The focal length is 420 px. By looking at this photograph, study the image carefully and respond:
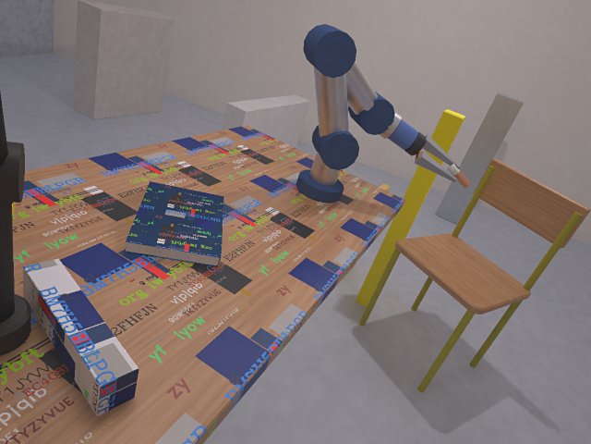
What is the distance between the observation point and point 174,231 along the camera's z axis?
68.2 centimetres

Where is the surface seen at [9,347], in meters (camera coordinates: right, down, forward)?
(-0.295, 0.129, 0.432)

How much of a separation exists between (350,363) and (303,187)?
989mm

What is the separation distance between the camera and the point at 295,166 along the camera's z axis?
1157 mm

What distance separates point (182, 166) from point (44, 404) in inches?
24.44

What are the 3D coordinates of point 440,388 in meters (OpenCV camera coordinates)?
(0.604, 0.688, 1.739)

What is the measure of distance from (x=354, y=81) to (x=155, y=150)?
0.479m

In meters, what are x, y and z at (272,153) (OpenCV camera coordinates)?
(-0.064, -0.196, 1.192)

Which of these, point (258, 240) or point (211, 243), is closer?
point (211, 243)

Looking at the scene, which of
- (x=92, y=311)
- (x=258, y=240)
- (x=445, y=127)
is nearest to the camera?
(x=92, y=311)

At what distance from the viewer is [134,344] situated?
1.621 feet

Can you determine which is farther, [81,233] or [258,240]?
[258,240]

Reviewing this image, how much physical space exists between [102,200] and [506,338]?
2.155 metres

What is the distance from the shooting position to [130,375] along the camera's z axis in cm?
41.1

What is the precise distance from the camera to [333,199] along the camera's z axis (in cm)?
100.3

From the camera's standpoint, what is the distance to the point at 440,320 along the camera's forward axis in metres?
2.158

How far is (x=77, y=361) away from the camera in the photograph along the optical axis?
41.8 cm

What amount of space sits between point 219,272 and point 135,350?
0.640 feet

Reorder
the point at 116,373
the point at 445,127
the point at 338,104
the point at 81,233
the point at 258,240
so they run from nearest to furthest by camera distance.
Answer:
the point at 116,373 → the point at 81,233 → the point at 258,240 → the point at 338,104 → the point at 445,127

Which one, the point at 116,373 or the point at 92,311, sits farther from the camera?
the point at 92,311

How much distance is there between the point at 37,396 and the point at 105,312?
12.9cm

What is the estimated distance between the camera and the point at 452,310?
7.468ft

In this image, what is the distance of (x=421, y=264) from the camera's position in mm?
1638
